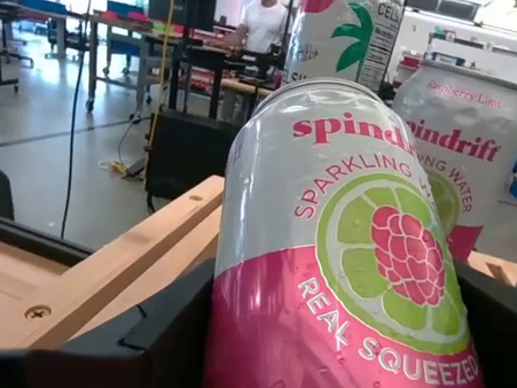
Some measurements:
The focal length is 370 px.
gripper to the white can located at [345, 29]: go left or go right?
Answer:
right
How far should the end effector advance along its axis to be level with the white can located at [345, 29]?
Answer:
0.115 m
